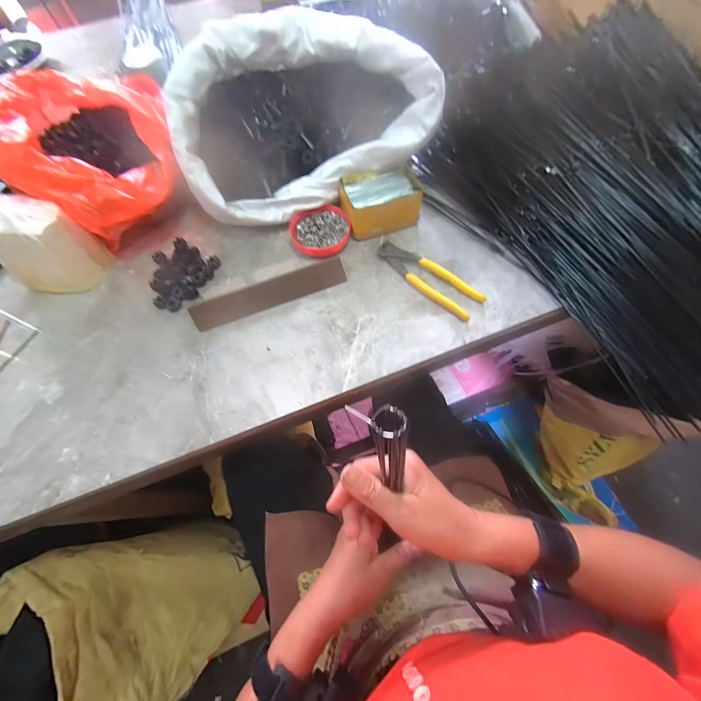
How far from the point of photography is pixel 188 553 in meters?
0.642

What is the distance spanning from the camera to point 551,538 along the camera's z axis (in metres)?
0.277

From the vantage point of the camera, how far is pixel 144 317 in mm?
455

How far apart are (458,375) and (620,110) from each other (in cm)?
87.5

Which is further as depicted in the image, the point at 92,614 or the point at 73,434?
the point at 92,614

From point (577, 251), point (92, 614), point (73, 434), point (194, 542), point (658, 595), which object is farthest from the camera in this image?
point (194, 542)

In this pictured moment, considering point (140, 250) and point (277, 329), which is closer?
point (277, 329)

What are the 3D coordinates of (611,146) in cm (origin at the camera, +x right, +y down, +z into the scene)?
(35.5, -27.7, 43.3)

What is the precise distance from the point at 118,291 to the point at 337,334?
13.53 inches

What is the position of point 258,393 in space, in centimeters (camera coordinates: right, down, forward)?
(-11.5, 5.4, 39.8)

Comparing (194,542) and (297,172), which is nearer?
(297,172)

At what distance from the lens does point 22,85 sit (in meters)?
0.474

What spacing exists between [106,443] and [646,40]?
941 millimetres

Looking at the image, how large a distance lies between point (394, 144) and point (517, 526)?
0.486 meters

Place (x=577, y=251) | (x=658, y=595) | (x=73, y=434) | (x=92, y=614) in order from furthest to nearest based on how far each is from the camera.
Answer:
(x=92, y=614) → (x=577, y=251) → (x=73, y=434) → (x=658, y=595)

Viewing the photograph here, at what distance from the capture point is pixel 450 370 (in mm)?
1221

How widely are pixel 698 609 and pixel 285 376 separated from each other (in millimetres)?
416

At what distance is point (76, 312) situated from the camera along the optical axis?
0.462 metres

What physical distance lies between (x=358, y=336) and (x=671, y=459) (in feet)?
4.330

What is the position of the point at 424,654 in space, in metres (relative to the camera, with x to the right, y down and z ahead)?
(0.063, 0.260, 0.273)

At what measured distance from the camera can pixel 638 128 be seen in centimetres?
43.5

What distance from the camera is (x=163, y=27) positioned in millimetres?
824

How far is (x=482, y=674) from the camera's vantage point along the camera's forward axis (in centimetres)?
22.8
